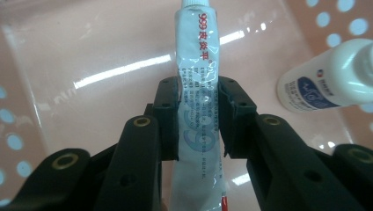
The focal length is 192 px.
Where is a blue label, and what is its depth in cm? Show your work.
Location: (315, 93)
Opposite edges: (297, 80), (327, 107)
Apparent size = √((327 − 297)² + (107 − 80)²) = 40 px
Real size ≈ 2.1 cm
Depth = focal length × real size ÷ apparent size = 192 × 2.1 ÷ 40 = 10.1 cm
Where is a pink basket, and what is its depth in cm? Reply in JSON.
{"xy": [89, 53], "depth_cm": 13.1}
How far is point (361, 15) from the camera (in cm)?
10.1
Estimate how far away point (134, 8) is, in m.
0.137
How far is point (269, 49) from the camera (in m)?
0.139
